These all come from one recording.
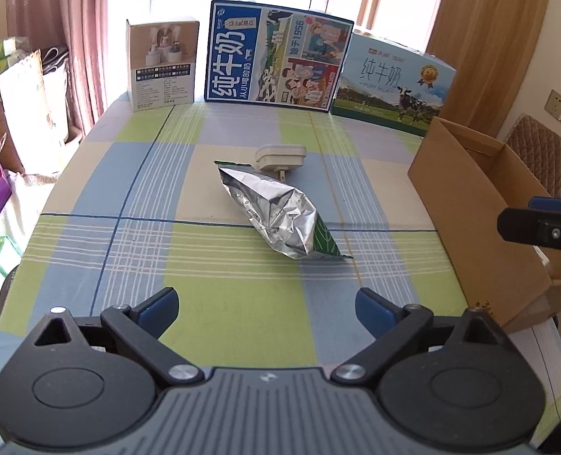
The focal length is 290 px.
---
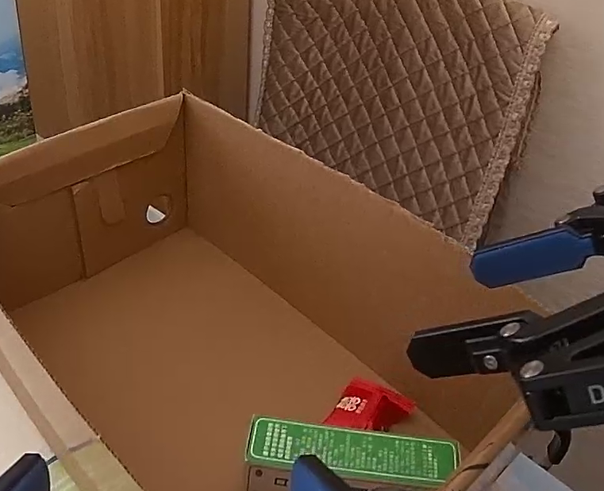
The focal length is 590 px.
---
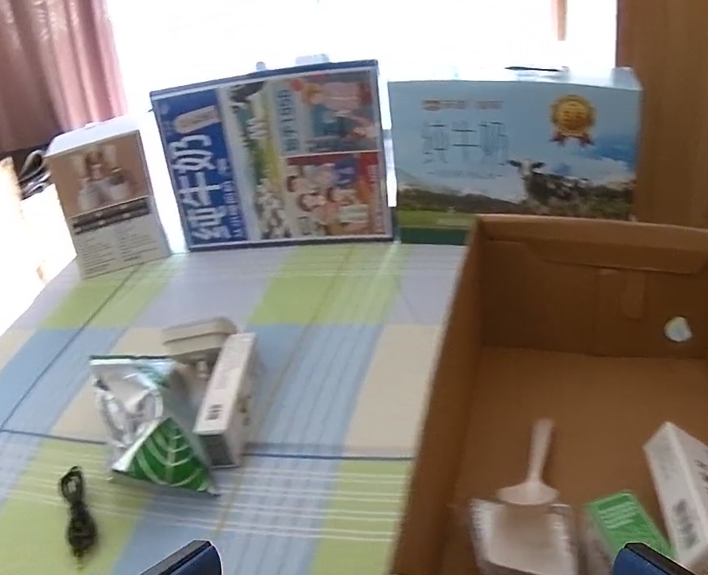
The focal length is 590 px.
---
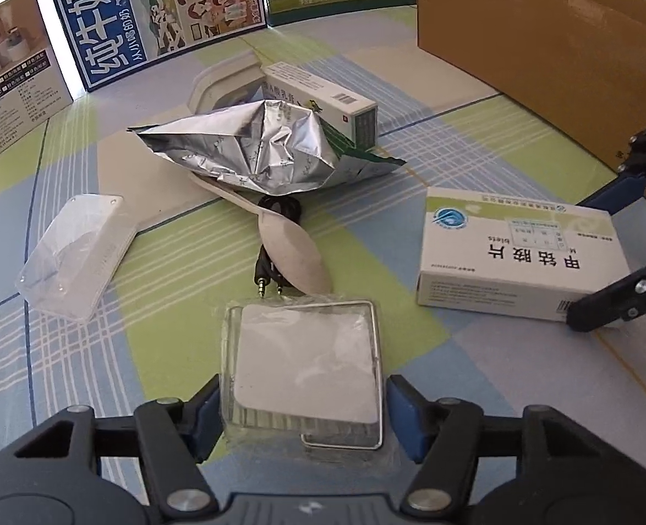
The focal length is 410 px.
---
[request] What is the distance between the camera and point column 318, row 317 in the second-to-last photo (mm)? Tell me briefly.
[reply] About 611 millimetres.
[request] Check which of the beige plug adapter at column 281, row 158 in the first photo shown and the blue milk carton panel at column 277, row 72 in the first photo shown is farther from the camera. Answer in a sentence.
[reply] That's the blue milk carton panel.
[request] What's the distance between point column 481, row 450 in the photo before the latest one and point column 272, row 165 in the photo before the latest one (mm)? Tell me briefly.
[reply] Looks like 433 millimetres.
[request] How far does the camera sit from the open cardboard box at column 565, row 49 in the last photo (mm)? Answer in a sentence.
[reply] The depth is 263 millimetres.
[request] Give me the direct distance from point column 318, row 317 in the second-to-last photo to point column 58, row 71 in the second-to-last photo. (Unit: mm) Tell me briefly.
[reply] Roughly 1437 millimetres in a straight line.
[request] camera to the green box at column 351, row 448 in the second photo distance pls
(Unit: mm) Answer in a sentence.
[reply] It's 294 millimetres away.
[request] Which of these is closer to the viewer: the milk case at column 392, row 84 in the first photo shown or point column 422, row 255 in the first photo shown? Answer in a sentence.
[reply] Point column 422, row 255 in the first photo shown is in front.
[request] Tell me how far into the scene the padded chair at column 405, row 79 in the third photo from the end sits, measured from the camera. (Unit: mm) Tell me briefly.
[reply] Maybe 777 millimetres.
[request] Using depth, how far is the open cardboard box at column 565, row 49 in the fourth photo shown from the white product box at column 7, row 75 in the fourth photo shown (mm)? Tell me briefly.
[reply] Best guess: 587 millimetres.
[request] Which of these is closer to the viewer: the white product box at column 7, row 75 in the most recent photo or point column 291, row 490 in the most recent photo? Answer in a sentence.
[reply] It looks like point column 291, row 490 in the most recent photo is nearer.
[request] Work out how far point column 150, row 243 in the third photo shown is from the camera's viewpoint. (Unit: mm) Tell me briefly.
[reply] Close to 777 millimetres.
